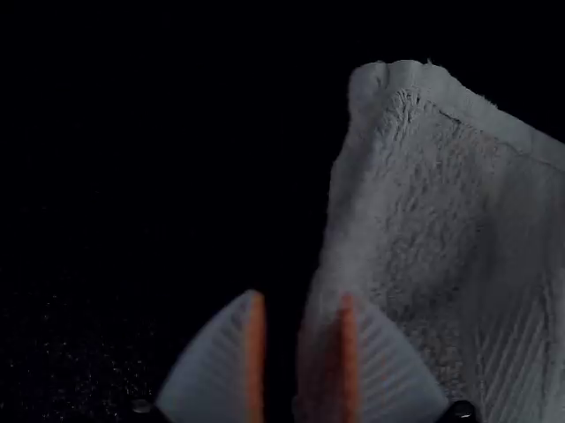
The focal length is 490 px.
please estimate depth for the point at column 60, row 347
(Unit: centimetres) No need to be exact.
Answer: around 11 centimetres
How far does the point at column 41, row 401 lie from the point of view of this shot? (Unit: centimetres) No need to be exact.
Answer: around 10 centimetres
